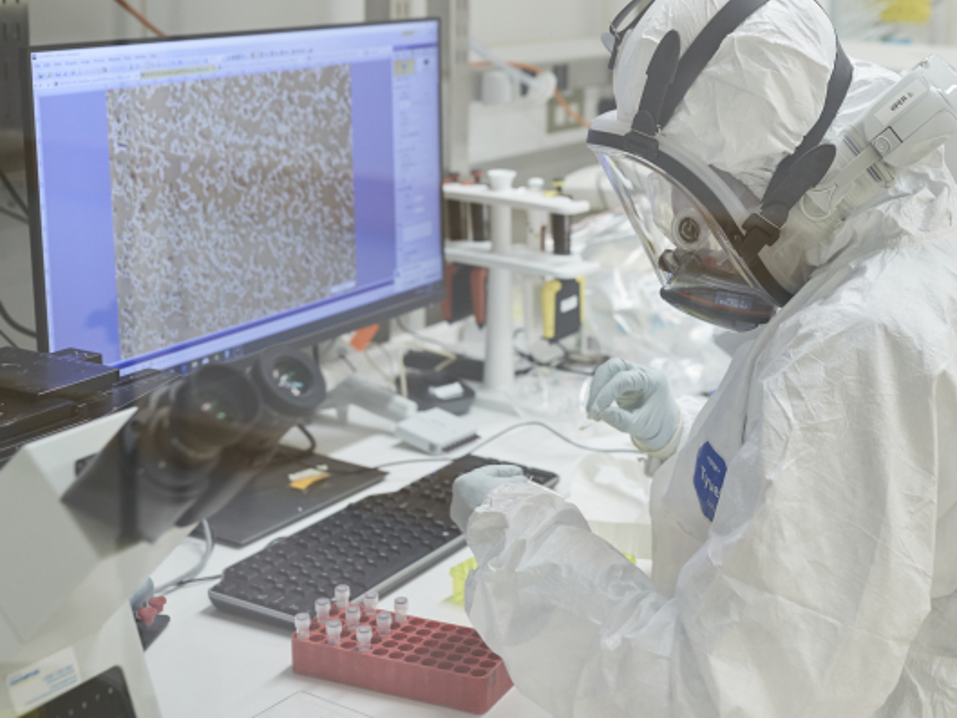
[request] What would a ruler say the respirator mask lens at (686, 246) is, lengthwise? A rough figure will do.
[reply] Approx. 0.2 m.
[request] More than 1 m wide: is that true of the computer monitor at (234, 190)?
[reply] No.
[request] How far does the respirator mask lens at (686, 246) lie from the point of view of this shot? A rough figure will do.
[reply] Approx. 1.8 m.
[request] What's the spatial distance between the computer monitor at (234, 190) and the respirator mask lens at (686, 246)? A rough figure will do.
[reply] Approx. 0.6 m.
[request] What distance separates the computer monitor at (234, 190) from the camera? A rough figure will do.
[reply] Approx. 2.1 m.
